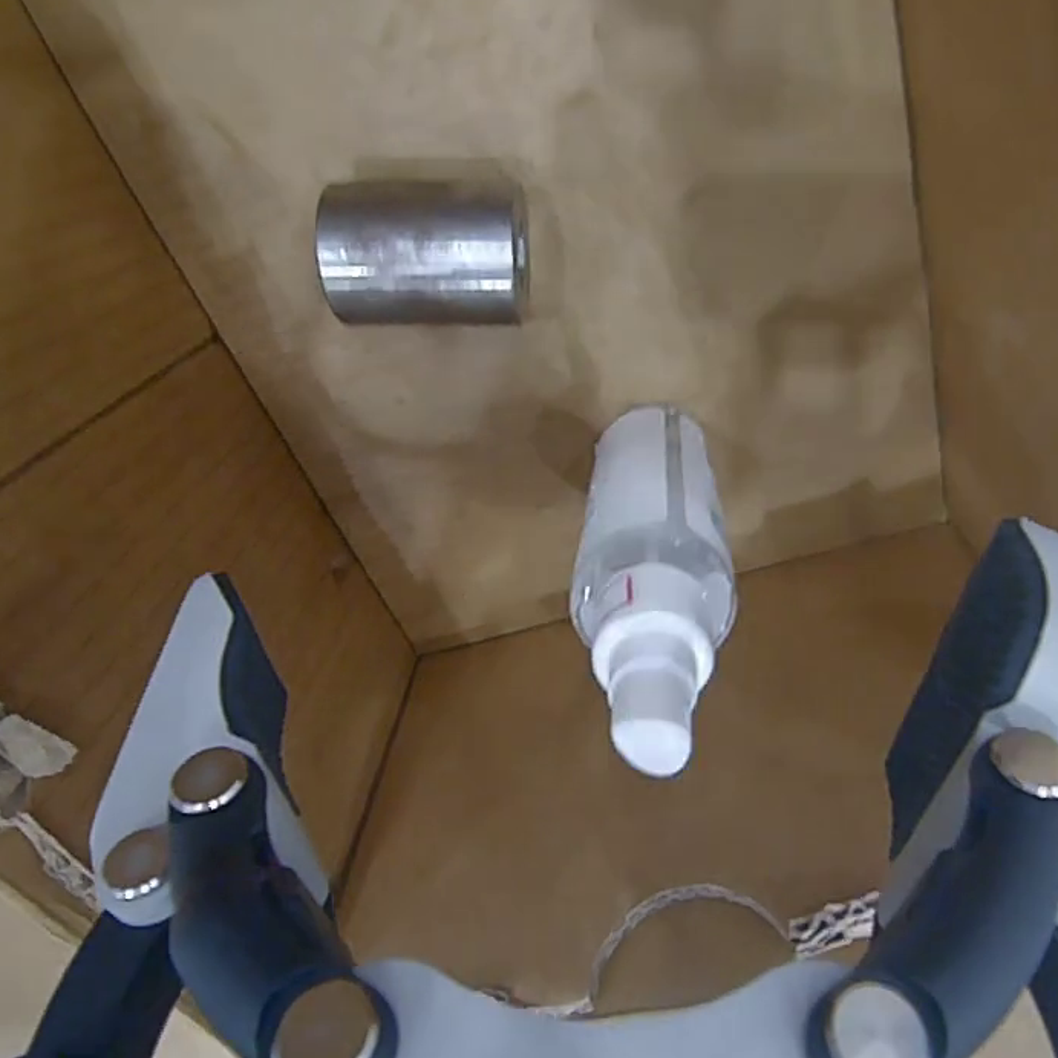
Find the true width of the metal cylinder @ (421, 251). (in cm) Reply in plain English.
It measures about 3.9 centimeters.
What is the length of the metal cylinder @ (421, 251) at its widest or tallest, whichever is longer in cm? Reply in plain English.
Roughly 5.6 centimeters.
What's the z-distance of the spray bottle @ (654, 527) from the camera in cm? Reply in plain English.
The camera is 18.0 centimeters from the spray bottle @ (654, 527).
